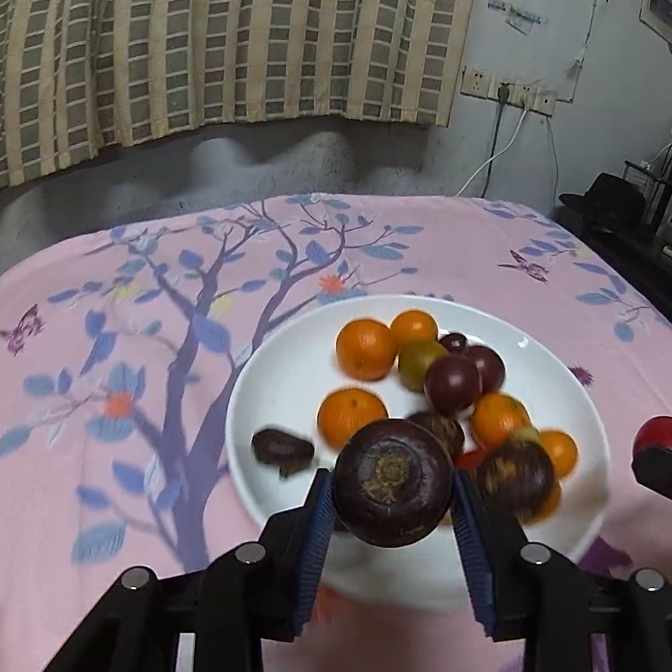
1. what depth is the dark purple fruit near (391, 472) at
10.9 centimetres
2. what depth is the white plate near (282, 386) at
26.5 centimetres
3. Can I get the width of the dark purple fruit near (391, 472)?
3.5 centimetres
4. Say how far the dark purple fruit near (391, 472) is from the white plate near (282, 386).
17.5 centimetres
